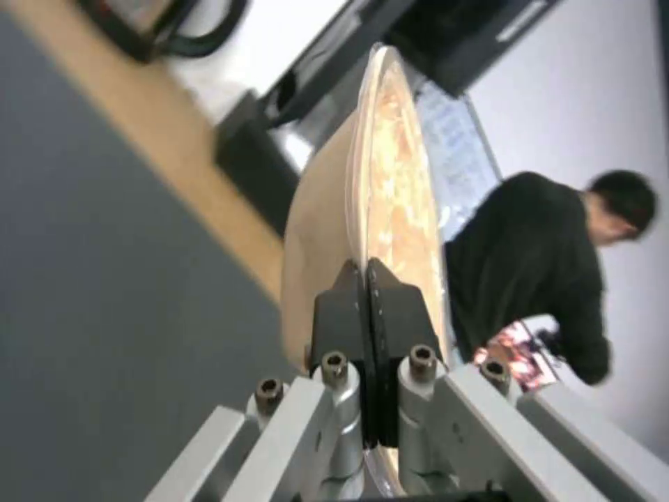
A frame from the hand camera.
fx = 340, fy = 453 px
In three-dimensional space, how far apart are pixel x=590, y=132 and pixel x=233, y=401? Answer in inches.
129.5
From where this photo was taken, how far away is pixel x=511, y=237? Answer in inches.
45.2
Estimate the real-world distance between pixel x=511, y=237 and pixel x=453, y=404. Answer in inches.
47.9
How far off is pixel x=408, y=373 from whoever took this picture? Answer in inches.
3.8
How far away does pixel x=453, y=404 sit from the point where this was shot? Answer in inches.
3.2
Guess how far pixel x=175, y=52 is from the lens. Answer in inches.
20.6
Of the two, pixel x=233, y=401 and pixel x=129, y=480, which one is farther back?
pixel x=233, y=401
